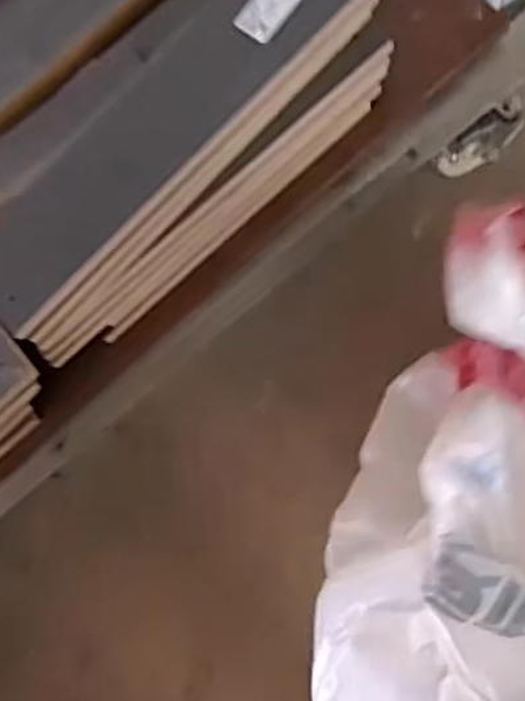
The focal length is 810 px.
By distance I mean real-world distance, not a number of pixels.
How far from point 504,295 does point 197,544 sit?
1.914ft

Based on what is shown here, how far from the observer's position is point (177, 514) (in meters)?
1.152

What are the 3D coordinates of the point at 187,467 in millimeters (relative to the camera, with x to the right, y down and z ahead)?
(-105, 163, 1135)

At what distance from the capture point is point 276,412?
119.2 cm

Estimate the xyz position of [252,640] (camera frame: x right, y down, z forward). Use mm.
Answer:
(-15, 418, 1173)

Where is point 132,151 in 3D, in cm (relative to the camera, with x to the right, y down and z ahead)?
(-13.5, -20.7, 84.1)

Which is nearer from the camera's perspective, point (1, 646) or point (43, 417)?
point (43, 417)

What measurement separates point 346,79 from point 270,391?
492 millimetres

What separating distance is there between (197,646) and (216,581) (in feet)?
0.323

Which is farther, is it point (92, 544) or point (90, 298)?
point (92, 544)

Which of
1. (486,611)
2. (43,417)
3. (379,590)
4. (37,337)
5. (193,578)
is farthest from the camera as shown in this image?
(193,578)

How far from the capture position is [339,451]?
1189 mm

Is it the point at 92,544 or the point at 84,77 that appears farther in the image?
the point at 92,544

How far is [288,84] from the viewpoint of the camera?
81.5 cm

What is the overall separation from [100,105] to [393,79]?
325 millimetres

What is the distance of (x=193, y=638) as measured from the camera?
1175mm

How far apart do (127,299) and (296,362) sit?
14.27 inches

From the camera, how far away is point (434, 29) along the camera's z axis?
90.8 centimetres

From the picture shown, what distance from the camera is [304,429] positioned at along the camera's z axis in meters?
1.192

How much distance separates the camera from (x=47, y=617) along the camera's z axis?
1218mm

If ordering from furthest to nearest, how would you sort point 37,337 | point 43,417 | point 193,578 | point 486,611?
point 193,578 → point 43,417 → point 37,337 → point 486,611

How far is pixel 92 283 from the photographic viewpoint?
2.743ft

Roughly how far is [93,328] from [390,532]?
1.333 feet
